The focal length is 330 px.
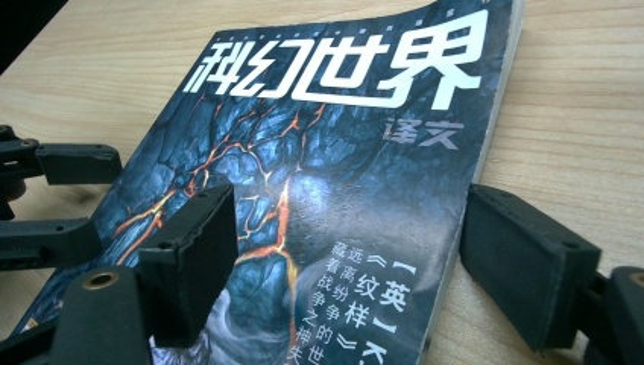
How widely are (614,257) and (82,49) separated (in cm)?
45.5

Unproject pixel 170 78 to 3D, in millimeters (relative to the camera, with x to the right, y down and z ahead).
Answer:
(-109, -75, 237)

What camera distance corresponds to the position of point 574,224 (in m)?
0.10

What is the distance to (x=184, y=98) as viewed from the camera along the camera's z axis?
20.1cm

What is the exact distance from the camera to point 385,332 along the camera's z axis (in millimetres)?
95

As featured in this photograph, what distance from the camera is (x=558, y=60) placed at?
12.2cm

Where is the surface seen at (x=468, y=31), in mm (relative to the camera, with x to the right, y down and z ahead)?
(56, -57, 124)

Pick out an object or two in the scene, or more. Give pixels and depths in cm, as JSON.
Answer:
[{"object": "magazine", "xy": [327, 152], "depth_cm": 13.4}]

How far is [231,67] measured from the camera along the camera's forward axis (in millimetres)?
194

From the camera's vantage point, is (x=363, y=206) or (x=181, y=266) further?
(x=363, y=206)

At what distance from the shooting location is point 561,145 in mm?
108

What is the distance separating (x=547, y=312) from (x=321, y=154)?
0.302 feet

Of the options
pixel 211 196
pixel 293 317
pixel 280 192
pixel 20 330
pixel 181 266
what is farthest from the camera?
pixel 20 330

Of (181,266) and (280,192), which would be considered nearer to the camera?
(181,266)

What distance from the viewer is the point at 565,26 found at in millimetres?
127

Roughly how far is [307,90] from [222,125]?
4.9 centimetres

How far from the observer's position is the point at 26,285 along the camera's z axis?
0.20 metres

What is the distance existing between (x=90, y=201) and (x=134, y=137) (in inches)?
1.91
